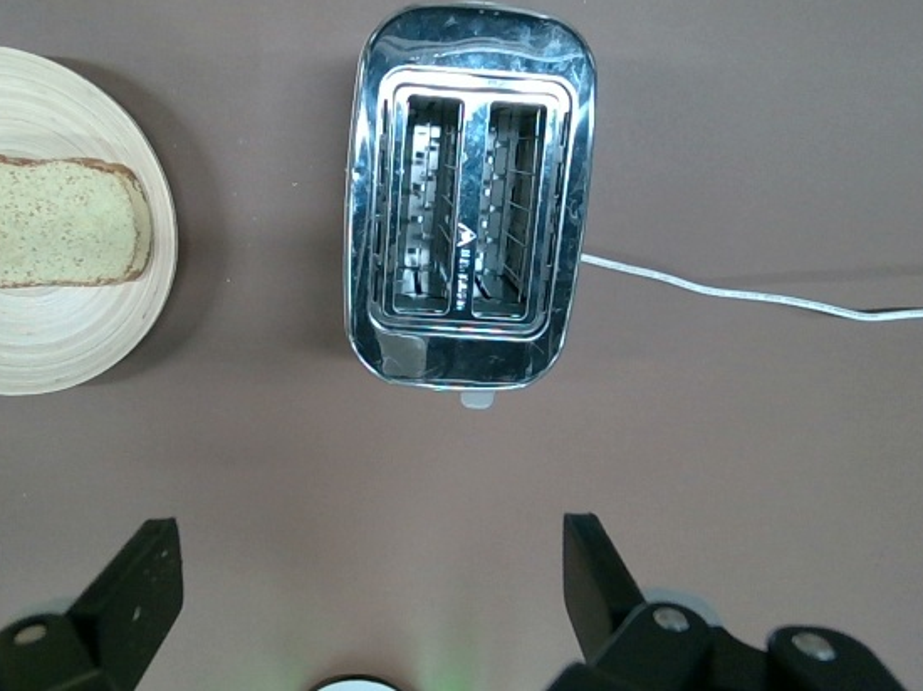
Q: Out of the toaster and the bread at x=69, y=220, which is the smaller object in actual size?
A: bread
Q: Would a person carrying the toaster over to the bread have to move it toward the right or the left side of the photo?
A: left
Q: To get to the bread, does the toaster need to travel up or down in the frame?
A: down
